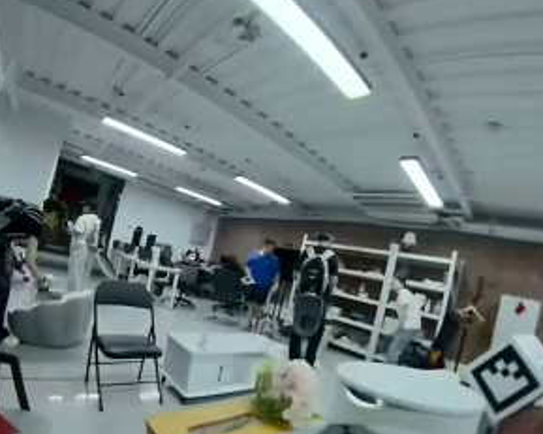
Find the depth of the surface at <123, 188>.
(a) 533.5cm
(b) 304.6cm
a
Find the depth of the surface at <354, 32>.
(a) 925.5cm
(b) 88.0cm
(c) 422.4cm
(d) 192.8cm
d
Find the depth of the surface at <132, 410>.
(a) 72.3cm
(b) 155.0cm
b
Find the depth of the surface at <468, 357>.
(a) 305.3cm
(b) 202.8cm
a
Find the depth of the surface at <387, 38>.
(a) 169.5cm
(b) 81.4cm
a
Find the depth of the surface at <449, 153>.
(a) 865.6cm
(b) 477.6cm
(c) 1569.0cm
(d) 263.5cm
d
